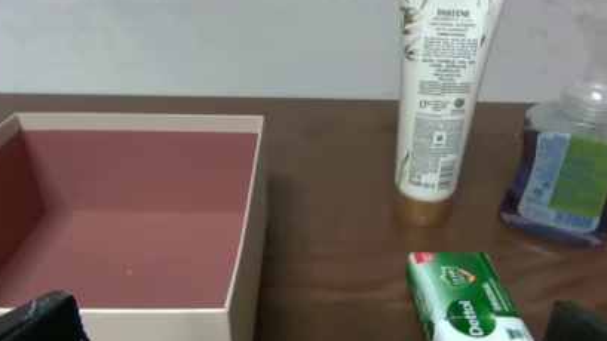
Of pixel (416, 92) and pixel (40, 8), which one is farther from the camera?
pixel (40, 8)

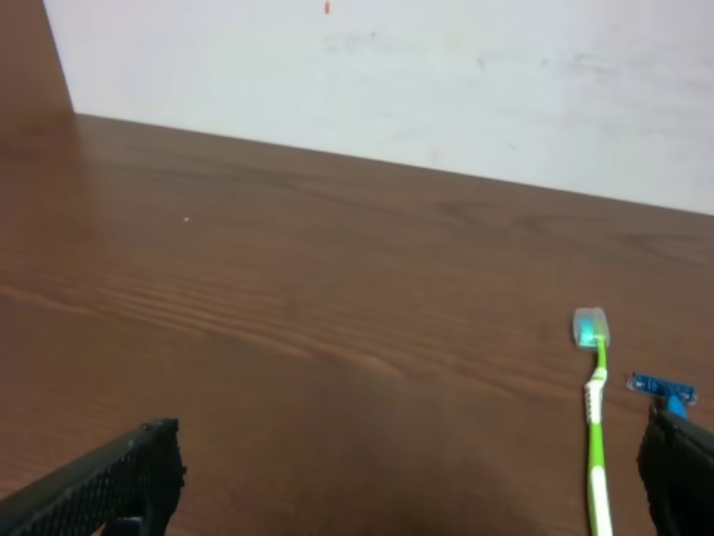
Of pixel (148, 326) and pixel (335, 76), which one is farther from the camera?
pixel (335, 76)

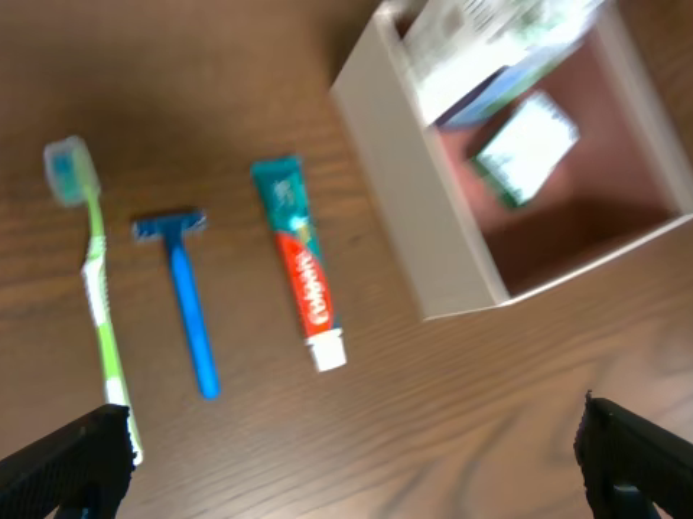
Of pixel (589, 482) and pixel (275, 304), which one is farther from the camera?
pixel (275, 304)

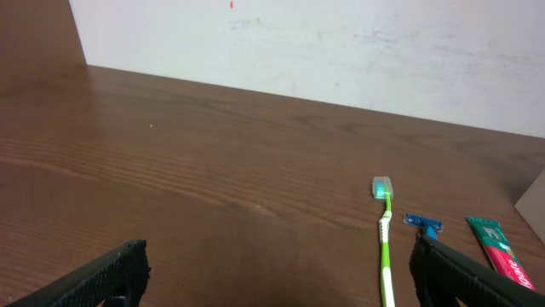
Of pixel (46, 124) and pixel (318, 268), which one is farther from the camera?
pixel (46, 124)

